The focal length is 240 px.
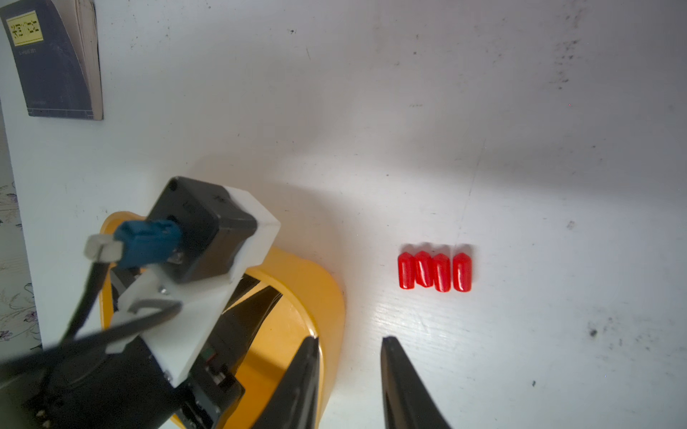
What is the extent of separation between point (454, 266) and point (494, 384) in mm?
86

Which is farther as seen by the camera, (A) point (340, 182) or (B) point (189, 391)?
(A) point (340, 182)

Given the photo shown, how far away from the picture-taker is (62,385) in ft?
0.327

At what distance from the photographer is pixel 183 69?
0.800ft

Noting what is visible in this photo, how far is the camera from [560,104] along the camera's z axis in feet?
0.454

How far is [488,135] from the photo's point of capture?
0.153m

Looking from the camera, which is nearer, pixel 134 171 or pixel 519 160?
pixel 519 160

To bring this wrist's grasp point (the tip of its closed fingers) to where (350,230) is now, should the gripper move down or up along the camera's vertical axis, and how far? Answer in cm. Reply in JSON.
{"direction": "up", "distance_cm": 3.8}

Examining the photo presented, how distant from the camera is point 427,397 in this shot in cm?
6.5

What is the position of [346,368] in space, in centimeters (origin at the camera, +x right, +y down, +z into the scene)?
(0.2, 12.9, 21.5)

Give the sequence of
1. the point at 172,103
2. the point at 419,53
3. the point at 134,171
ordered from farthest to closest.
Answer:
the point at 134,171
the point at 172,103
the point at 419,53

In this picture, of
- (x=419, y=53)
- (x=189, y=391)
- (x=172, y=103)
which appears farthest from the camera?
(x=172, y=103)

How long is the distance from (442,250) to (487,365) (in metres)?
0.083

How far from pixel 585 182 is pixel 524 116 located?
0.162 ft

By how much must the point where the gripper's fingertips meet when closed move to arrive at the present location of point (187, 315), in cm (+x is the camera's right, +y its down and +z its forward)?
(-7.7, -0.4, 2.2)

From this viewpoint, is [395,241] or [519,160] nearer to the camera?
[519,160]

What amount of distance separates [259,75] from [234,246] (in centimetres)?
16.4

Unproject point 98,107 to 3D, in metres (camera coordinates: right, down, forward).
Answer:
(-0.308, -0.124, 0.302)

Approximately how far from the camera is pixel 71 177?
352mm

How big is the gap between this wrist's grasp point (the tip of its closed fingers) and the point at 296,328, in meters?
0.147

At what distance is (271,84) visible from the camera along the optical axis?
208 mm

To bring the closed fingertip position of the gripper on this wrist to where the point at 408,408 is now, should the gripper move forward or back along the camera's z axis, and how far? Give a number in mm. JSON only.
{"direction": "back", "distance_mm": 35}

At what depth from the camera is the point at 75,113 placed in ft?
1.026

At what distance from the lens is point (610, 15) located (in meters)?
0.127

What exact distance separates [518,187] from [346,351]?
17.8cm

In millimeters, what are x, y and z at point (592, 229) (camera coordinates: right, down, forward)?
(144, 9, 140)

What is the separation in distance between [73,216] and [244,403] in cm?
38.6
